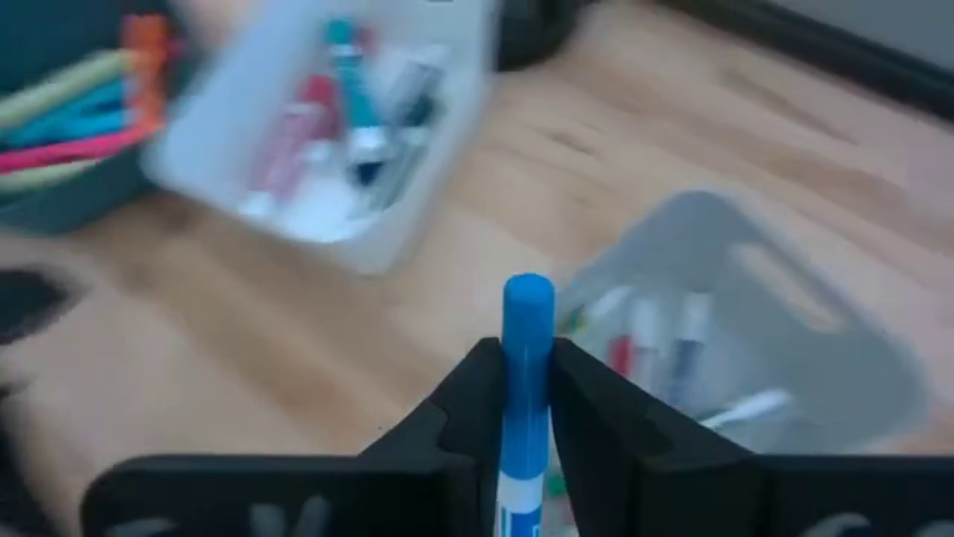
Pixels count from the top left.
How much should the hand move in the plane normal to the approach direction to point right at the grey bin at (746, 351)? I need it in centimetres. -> right by 14.6 centimetres, then down by 8.8 centimetres
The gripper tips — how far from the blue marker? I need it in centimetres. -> 1.6 centimetres
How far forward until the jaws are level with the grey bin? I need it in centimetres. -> 15.3 centimetres
